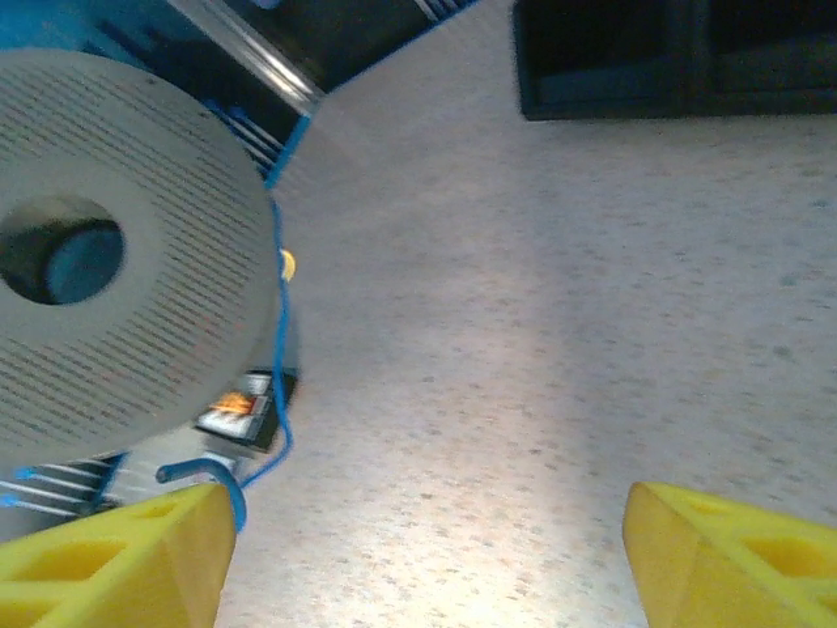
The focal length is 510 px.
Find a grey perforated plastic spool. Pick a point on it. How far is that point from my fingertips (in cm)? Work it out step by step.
Where the fingertips would meet: at (428, 509), depth ≈ 9.3 cm
Grey perforated plastic spool: at (111, 369), depth ≈ 23.1 cm
Ahead = object depth − fingertip depth = 23.1 − 9.3 = 13.8 cm
Right of the fingertips ≈ -14.2 cm
Down from the fingertips ≈ -1.2 cm
Straight-line distance = √(ahead² + right² + down²) = √(13.8² + (-14.2)² + (-1.2)²) = 19.8 cm
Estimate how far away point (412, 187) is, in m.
0.47
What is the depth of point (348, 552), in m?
0.30
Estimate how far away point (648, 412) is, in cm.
21.7
